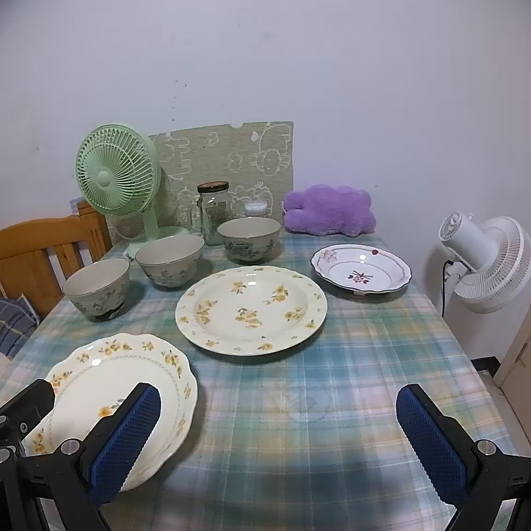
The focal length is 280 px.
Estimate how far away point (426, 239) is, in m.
0.78
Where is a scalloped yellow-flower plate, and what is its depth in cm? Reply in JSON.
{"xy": [245, 310], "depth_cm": 41.9}
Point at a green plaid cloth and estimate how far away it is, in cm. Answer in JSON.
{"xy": [297, 468], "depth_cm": 22.6}
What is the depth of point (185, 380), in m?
0.28
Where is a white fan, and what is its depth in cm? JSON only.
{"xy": [493, 252], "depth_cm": 56.8}
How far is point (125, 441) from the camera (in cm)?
7.5
